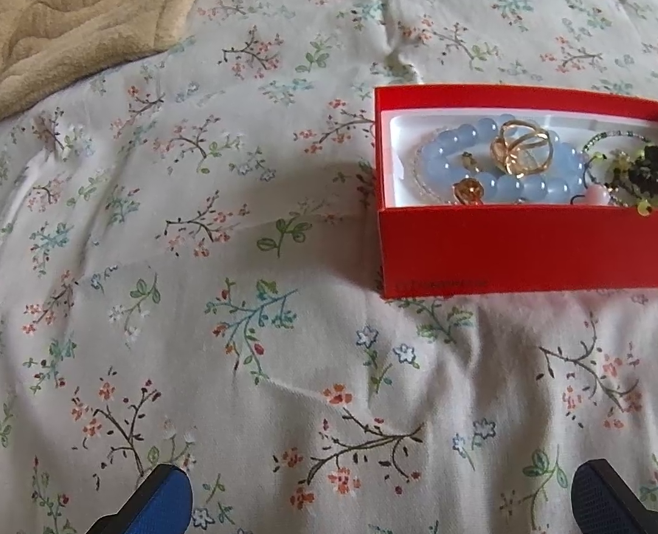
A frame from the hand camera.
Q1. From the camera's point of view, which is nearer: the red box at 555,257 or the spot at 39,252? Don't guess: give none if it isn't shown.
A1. The red box at 555,257.

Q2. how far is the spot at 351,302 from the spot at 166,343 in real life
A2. 93 millimeters.

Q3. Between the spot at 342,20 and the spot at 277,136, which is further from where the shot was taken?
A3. The spot at 342,20.

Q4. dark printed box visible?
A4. No.

